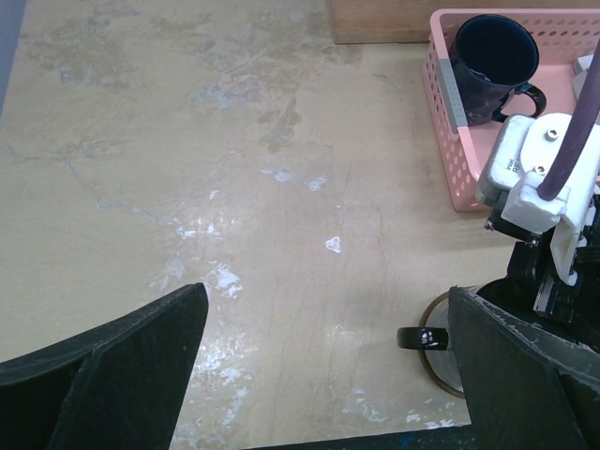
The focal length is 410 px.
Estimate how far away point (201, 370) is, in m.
0.361
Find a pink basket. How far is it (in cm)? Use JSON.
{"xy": [563, 28], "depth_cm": 46.6}
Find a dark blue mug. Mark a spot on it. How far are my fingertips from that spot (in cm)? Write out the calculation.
Where the fingertips would meet: at (326, 293), depth ≈ 14.8 cm
Dark blue mug: at (494, 53), depth ≈ 45.6 cm
Forward = object depth − fingertip depth = 45.6 − 14.8 = 30.8 cm
Right of the fingertips ≈ 17.5 cm
Down from the fingertips ≈ -22.0 cm
Distance = √(forward² + right² + down²) = √(30.8² + 17.5² + (-22.0)²) = 41.7 cm
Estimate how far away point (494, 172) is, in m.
0.176
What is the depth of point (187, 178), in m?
0.418
